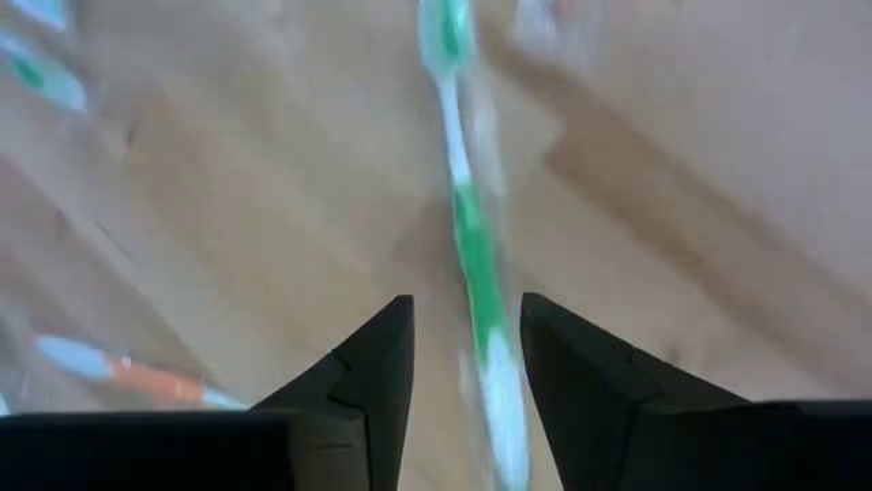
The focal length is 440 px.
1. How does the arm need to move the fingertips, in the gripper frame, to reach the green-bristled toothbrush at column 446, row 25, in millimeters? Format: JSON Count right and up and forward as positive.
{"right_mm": -7, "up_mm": 71, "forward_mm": 63}
